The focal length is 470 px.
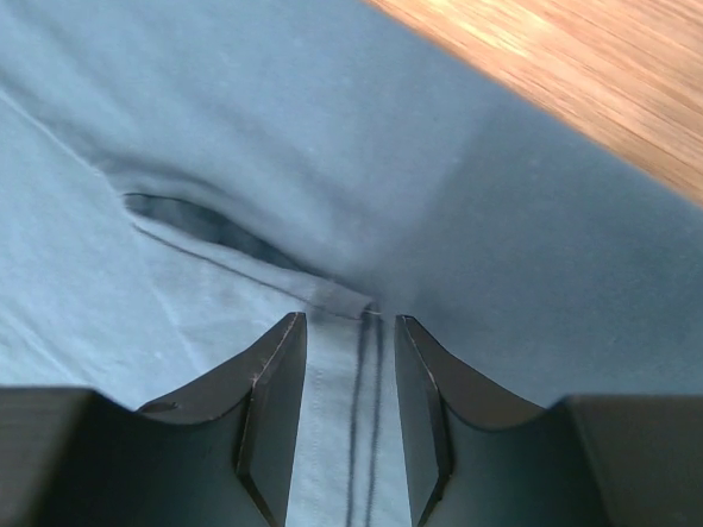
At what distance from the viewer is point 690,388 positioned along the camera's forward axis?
0.418 ft

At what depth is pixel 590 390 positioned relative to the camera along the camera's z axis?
140 millimetres

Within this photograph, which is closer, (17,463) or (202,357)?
(17,463)

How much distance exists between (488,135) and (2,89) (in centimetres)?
23.4

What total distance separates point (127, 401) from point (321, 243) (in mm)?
153

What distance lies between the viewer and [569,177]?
5.08 inches

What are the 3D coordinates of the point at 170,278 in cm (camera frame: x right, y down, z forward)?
(-7.1, 0.6, 18.2)

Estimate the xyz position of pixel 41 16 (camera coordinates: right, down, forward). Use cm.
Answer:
(-13.6, -10.8, 20.5)

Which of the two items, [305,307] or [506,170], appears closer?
[506,170]

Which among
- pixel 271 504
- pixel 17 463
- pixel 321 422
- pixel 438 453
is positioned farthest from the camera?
pixel 321 422

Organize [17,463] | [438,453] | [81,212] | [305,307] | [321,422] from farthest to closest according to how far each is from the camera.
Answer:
[81,212]
[321,422]
[305,307]
[438,453]
[17,463]

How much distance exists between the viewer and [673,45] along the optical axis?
0.112m

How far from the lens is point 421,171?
0.482 ft

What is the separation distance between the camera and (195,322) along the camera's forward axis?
187 mm

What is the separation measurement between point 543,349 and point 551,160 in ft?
0.188

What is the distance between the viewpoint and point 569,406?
0.119 ft

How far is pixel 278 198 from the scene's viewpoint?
173 mm

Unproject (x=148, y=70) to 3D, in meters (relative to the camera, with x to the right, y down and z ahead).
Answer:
(-0.081, -0.077, 0.186)

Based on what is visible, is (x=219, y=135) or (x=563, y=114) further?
(x=219, y=135)

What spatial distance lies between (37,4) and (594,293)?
250 millimetres

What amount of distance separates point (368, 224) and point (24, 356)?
24.6cm

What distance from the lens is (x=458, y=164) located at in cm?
14.1

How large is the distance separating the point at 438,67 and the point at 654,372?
0.108 metres
